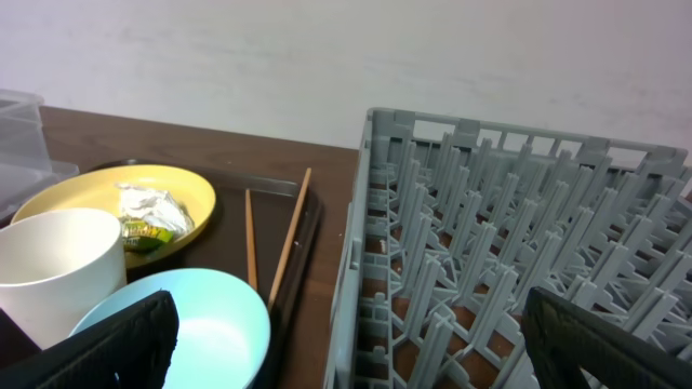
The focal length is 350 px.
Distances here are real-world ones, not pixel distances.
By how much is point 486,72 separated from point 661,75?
10.05 inches

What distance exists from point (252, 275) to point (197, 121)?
0.41 m

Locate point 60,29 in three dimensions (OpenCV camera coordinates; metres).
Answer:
(-0.470, -0.272, 0.578)

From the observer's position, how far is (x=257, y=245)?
0.37 meters

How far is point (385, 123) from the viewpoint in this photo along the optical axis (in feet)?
1.69

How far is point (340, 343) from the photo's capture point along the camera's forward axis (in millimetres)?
167

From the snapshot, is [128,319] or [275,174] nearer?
[128,319]

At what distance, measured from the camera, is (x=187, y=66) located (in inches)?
23.04

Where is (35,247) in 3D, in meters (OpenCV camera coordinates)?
(-0.214, 0.038, 0.242)

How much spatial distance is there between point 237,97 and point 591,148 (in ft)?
1.83

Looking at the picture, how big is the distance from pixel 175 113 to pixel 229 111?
0.335ft

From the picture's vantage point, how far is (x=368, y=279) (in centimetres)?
33.5

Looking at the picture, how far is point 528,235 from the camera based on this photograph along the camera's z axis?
41.7 cm

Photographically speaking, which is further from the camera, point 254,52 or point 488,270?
point 254,52

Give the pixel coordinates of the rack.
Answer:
(488, 205)

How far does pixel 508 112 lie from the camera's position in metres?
0.57

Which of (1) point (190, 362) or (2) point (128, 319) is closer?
(2) point (128, 319)

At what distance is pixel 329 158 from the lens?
57.7 cm
